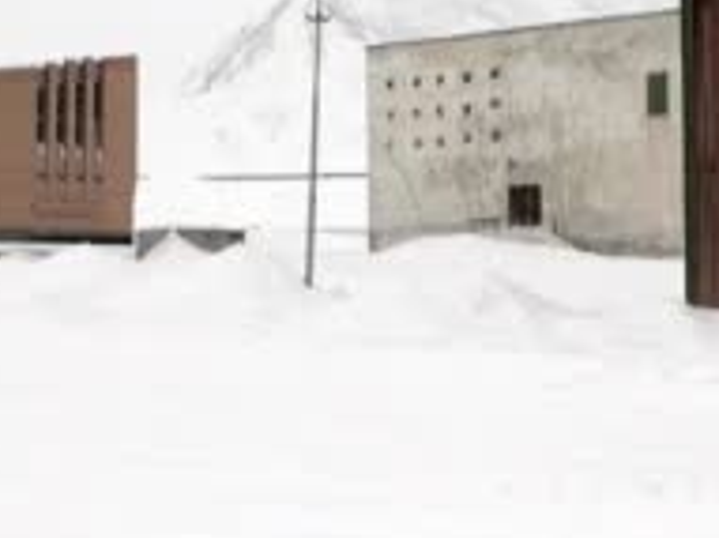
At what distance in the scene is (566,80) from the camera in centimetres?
4025

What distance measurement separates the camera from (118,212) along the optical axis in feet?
183

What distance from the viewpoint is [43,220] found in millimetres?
53931

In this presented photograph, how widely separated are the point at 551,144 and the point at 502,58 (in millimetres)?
2937

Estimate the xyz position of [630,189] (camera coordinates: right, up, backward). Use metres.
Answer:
(6.82, 1.97, -38.87)

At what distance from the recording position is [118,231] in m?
55.4

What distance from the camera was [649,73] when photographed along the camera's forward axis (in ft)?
127

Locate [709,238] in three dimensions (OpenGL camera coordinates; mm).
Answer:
(5519, 467, -24355)

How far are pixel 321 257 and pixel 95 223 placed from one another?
47.8 feet

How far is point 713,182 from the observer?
2433cm

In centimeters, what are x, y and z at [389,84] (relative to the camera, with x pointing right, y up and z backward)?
(88, 533, -4485)

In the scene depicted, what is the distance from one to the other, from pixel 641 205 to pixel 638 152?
134 centimetres

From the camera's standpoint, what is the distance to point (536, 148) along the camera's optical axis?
41.0 m

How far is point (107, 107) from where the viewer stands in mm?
54231

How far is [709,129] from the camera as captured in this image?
960 inches
